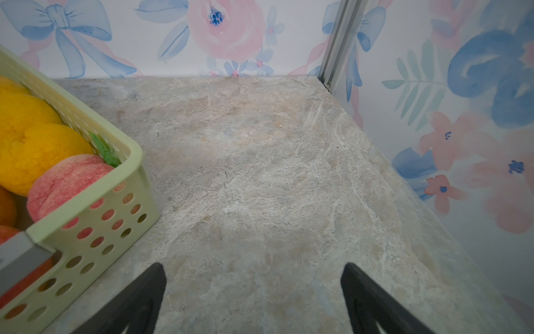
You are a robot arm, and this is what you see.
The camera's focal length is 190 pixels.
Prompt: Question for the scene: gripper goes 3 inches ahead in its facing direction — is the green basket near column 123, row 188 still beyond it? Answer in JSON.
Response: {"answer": false}

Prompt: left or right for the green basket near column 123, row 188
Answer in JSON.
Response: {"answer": "left"}

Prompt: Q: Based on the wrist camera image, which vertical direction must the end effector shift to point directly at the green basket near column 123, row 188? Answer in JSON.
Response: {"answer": "up"}

